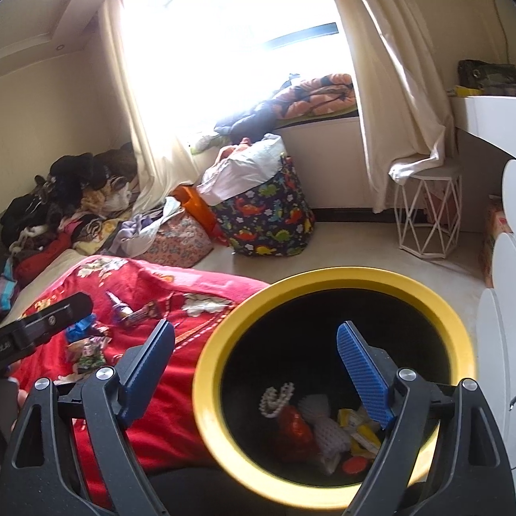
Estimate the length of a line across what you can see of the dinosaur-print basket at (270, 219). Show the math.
Real span: about 49.6 cm
Edges: (225, 236), (304, 197)
Span in the image = sqrt((304 - 225)^2 + (236 - 197)^2) = 88 px
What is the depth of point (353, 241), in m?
1.266
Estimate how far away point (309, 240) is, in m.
1.408
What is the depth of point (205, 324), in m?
0.318
